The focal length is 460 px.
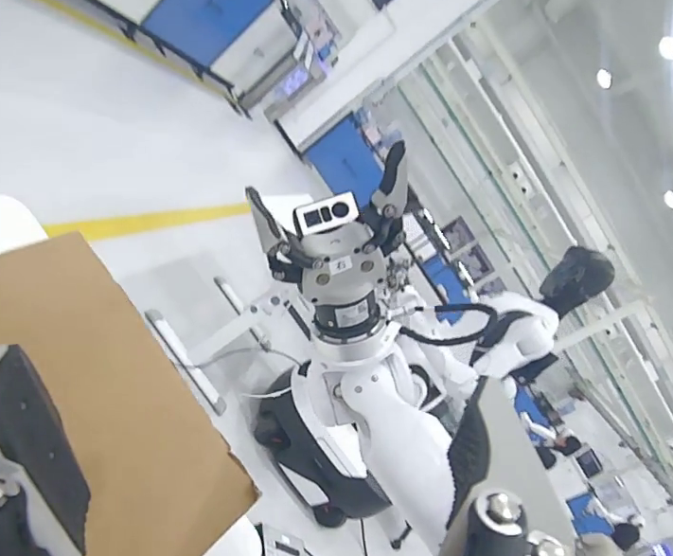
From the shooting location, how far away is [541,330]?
166.0 centimetres

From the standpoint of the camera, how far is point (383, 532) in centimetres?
227.6

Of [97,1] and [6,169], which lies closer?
[6,169]

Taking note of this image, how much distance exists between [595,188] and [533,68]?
155.1cm

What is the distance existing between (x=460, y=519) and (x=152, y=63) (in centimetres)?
431.4

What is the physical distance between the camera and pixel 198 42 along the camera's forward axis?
166.13 inches

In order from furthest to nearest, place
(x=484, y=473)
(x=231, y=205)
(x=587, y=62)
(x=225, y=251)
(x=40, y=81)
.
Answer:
(x=587, y=62) > (x=231, y=205) > (x=225, y=251) > (x=40, y=81) > (x=484, y=473)

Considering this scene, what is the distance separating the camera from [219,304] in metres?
2.339

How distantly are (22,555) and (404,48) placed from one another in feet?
18.711

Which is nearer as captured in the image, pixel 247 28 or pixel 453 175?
pixel 247 28

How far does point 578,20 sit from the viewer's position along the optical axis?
5.657 metres

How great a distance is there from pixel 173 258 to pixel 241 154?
2.399m

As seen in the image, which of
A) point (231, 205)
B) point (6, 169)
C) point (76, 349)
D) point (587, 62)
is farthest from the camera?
point (587, 62)

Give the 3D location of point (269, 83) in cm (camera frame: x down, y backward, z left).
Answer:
(-222.6, -557.5, 79.3)

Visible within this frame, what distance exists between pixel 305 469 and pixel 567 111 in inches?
219.70

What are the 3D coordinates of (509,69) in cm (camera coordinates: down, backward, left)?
(-232.6, -589.7, -191.8)

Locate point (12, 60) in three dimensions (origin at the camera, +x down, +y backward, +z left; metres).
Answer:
(-1.022, -1.987, 1.475)

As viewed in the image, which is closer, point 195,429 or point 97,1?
point 195,429

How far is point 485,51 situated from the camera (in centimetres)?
594.1

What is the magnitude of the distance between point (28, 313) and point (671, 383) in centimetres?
712.0

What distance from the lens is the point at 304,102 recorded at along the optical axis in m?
5.775

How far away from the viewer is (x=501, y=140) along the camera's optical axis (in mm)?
6136

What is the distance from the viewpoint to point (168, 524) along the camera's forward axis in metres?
0.241
